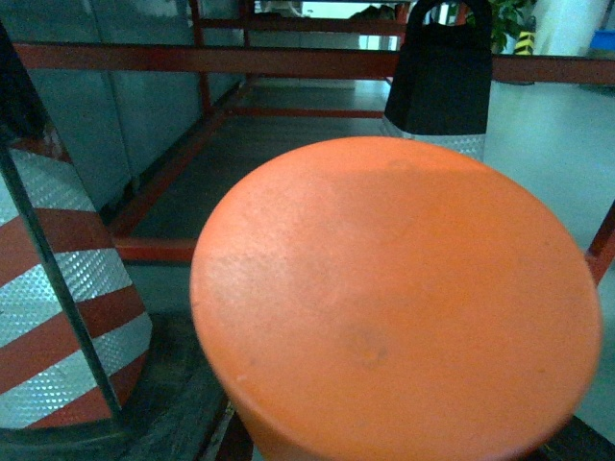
The surface at [459, 89] is how far from the surface at [200, 415] (m)?
Answer: 0.466
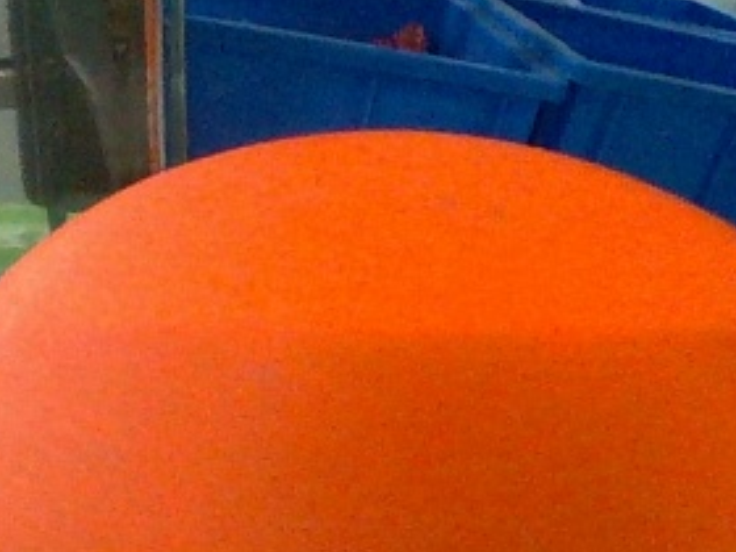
The surface at [566, 327] is how far from the surface at [624, 324] (m)?
Answer: 0.005
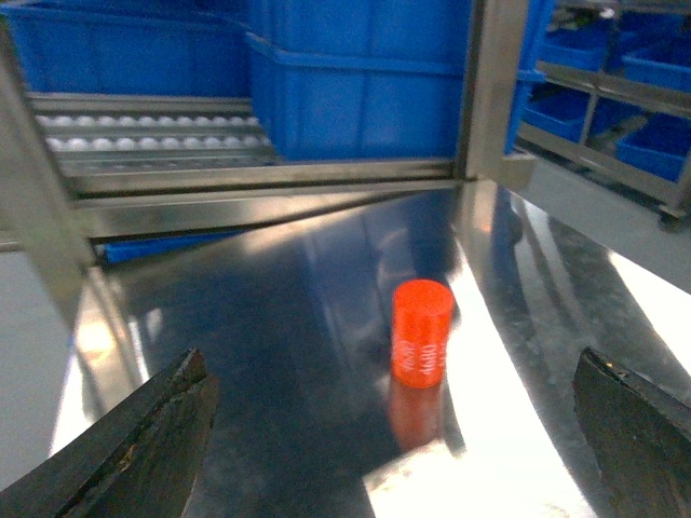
The surface at [460, 369] is how far from the surface at [631, 390] (m)?
Answer: 0.322
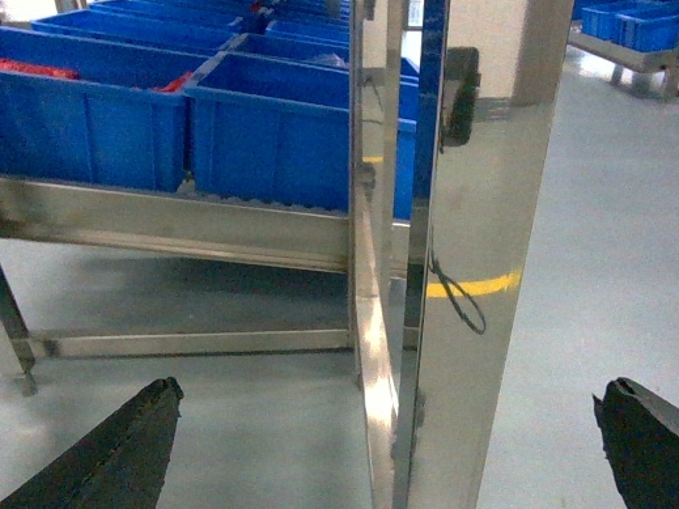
The surface at [138, 124] is how far from the surface at [491, 346] (m)?
Answer: 0.745
